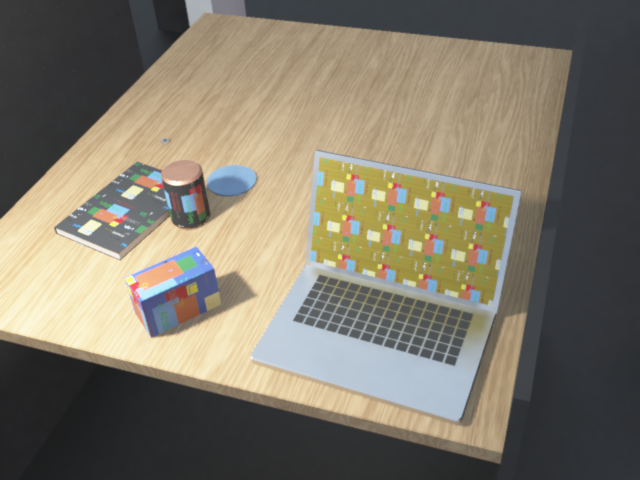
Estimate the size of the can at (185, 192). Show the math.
True span ~ 12.6 cm
Edges: (179, 160), (192, 228)
Span in pixels = sqrt((192 - 179)**2 + (228 - 160)**2) = 69 px
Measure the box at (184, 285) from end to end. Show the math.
True span ~ 13.7 cm
Edges: (134, 309), (214, 272)
Span in pixels = sqrt((214 - 134)**2 + (309 - 272)**2) = 88 px
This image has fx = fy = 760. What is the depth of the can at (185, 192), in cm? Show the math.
Depth = focal length * true span / span in pixels = 760 * 12.6 / 69 = 138.8 cm
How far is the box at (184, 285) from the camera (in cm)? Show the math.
Depth = focal length * true span / span in pixels = 760 * 13.7 / 88 = 118.3 cm
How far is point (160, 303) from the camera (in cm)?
118.0
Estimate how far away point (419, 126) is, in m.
1.63
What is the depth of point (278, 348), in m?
1.17
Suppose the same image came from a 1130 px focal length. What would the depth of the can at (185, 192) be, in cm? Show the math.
Depth = focal length * true span / span in pixels = 1130 * 12.6 / 69 = 206.3 cm
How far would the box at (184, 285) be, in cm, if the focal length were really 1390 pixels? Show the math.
Depth = focal length * true span / span in pixels = 1390 * 13.7 / 88 = 216.4 cm
